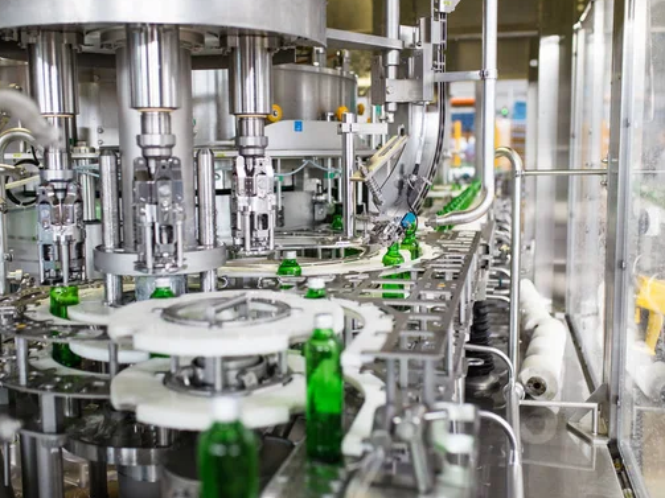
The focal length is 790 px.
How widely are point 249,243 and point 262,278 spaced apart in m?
0.29

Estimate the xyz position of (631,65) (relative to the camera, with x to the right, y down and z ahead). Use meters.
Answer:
(1.38, -0.85, 3.67)

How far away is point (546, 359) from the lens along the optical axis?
14.4 ft

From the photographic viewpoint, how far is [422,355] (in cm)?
152

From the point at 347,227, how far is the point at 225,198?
104 centimetres

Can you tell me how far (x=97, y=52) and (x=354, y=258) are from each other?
125 cm

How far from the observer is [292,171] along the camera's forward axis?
164 inches

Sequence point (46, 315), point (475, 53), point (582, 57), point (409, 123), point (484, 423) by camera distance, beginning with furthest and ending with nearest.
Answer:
point (582, 57), point (475, 53), point (484, 423), point (409, 123), point (46, 315)

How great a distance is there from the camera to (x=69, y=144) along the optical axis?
2381 mm

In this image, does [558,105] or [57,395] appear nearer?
[57,395]

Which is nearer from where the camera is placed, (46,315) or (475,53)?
(46,315)

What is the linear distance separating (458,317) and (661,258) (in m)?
0.91

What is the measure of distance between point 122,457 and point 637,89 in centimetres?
281

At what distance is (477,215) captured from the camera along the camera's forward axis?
2476 millimetres

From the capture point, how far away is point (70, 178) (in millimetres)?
2263

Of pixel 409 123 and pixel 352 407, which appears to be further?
pixel 409 123

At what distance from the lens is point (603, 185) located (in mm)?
4749

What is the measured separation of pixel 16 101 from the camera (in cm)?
132

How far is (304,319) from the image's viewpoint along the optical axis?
68.1 inches

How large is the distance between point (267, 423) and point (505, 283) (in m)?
5.23

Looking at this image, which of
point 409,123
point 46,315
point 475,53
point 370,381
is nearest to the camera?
point 370,381

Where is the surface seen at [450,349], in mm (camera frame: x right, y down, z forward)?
(271, 231, 1823)

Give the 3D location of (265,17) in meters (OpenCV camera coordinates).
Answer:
(-0.18, -0.62, 2.11)
